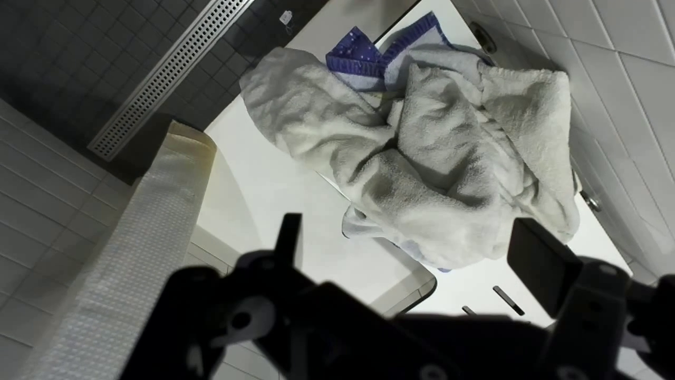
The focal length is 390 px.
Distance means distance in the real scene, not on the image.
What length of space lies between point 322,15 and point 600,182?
30.83 inches

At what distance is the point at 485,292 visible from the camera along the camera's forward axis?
0.952 metres

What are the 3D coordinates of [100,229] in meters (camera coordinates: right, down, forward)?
(-0.596, 0.100, 0.971)

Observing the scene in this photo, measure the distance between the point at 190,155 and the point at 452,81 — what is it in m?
0.690

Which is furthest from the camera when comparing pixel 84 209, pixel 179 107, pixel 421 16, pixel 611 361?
pixel 179 107

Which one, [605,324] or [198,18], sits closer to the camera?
[605,324]

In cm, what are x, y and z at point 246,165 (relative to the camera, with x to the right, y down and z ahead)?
(-29.0, -7.8, 121.8)

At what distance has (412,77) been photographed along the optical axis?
55.3 centimetres

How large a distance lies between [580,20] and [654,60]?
89 mm

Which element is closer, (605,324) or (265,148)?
(605,324)

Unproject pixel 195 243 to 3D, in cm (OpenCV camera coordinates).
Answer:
(-44.5, 16.5, 120.5)

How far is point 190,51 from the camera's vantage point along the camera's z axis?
1.053 meters

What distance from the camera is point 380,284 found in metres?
1.549

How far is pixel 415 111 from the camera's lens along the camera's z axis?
54.6 cm

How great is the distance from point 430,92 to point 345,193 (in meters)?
0.191

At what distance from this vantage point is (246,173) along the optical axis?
1.231 m

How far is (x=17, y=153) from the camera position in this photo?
934 mm

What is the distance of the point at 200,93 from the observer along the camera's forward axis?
1120 millimetres

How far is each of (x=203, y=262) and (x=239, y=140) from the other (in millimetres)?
384

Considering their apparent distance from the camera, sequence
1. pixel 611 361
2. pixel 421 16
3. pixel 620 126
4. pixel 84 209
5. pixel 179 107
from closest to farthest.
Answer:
pixel 611 361, pixel 620 126, pixel 421 16, pixel 84 209, pixel 179 107

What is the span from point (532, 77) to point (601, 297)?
0.530 m

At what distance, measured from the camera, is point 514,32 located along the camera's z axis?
1.908 feet

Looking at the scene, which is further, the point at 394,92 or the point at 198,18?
the point at 198,18
